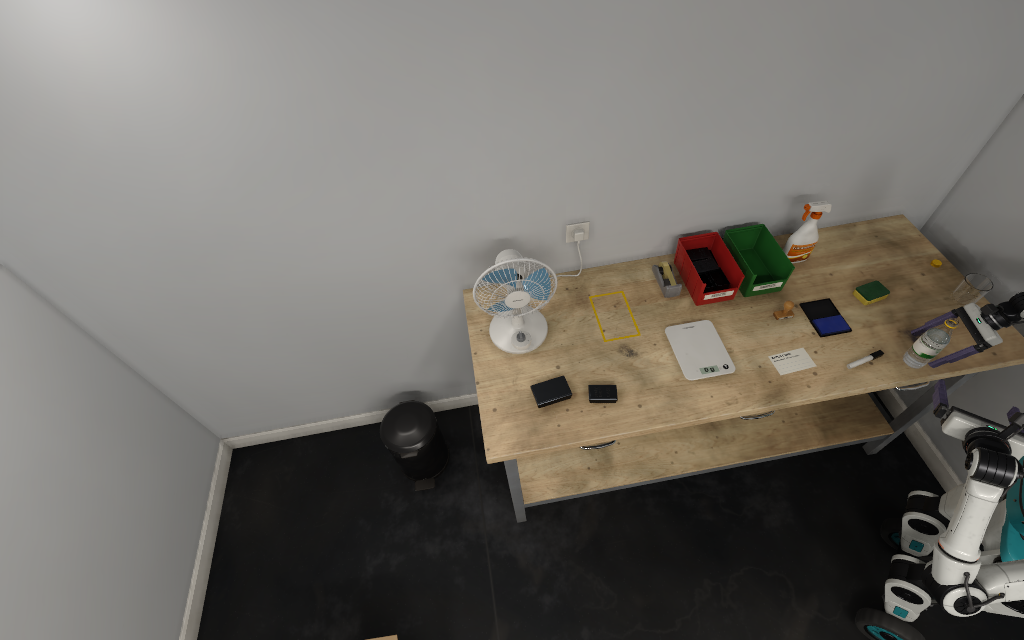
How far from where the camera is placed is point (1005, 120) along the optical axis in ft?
5.70

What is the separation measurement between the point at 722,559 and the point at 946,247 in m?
1.57

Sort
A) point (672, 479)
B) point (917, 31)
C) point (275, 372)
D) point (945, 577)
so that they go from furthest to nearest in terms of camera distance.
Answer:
point (672, 479) > point (275, 372) > point (917, 31) > point (945, 577)

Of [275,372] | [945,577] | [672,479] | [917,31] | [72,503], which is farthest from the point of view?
[672,479]

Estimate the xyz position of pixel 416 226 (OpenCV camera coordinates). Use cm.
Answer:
(-31.9, -31.2, 168.3)

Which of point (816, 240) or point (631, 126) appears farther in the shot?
point (816, 240)

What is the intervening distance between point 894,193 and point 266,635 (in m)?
3.06

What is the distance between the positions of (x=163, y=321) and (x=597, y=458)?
1776mm

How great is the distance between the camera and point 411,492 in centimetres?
239.8

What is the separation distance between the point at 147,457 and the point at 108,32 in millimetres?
1581

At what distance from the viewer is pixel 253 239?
1616 millimetres

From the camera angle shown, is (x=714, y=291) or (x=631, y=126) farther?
(x=714, y=291)

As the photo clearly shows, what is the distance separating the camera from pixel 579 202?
1.72 m

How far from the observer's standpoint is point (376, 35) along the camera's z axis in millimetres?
1210

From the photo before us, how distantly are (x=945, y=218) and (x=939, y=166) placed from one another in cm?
27.1

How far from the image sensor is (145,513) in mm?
1943

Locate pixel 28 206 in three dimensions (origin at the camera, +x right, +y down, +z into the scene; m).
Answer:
(-1.346, -0.316, 1.404)

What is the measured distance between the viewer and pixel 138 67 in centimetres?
118.0

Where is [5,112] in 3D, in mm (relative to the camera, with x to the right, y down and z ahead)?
(-1214, -497, 1208)

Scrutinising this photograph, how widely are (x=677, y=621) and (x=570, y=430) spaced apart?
3.519 feet

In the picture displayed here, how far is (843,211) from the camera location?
1.97 meters

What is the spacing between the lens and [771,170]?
5.731ft

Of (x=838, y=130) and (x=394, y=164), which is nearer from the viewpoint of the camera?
(x=394, y=164)
